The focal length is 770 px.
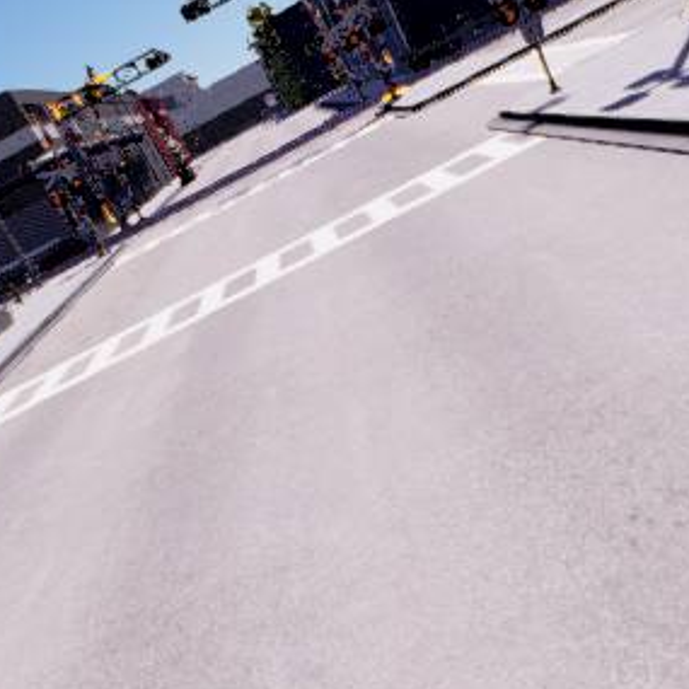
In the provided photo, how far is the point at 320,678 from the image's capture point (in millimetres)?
4807

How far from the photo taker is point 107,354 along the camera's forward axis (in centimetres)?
1719

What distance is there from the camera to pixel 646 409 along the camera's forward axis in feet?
18.8

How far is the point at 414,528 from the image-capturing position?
5753mm

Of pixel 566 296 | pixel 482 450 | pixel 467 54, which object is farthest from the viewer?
pixel 467 54

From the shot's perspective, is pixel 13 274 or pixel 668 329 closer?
pixel 668 329

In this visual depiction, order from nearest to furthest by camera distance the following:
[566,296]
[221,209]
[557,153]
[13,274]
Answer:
[566,296]
[557,153]
[221,209]
[13,274]

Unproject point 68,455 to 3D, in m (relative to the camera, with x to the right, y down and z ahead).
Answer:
(-4.19, 1.67, 11.59)

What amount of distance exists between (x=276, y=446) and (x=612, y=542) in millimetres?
4264

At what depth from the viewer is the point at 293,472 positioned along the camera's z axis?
751 cm

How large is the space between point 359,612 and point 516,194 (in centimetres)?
908

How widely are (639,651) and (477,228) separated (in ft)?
28.9

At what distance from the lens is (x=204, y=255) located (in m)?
24.0

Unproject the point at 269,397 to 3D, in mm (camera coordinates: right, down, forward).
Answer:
(-952, 657, 9699)

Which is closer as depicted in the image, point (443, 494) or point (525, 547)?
point (525, 547)

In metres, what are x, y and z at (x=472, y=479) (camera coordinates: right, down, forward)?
(0.97, 1.03, 5.96)

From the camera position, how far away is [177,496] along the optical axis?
8296 millimetres

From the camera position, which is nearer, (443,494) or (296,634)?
(296,634)

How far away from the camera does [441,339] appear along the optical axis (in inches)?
344

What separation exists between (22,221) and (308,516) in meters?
44.0

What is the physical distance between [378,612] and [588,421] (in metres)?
2.17

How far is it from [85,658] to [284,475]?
2.37 metres

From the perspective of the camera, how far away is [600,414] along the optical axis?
5.94 m
